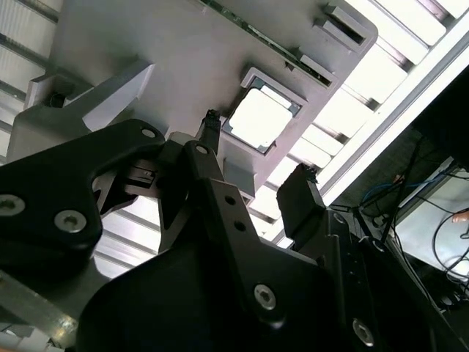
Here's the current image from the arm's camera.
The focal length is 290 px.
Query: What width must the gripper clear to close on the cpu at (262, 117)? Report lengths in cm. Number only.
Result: 4.3
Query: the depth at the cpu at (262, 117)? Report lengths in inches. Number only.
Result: 9.6
